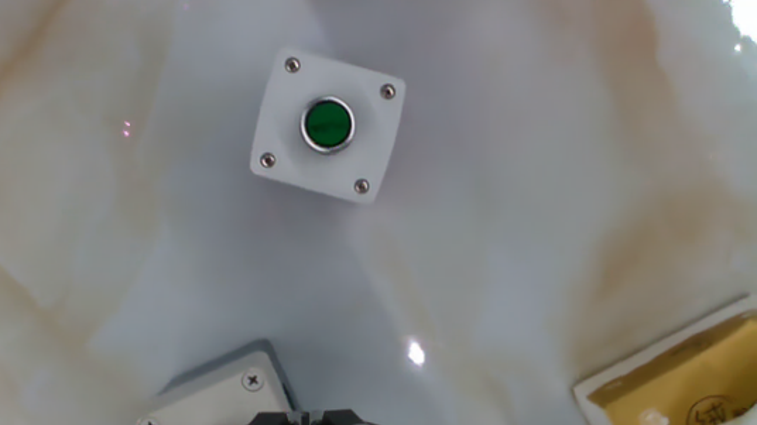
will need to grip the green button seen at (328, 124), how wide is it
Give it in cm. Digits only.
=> 2.6
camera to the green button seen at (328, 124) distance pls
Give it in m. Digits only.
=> 0.332
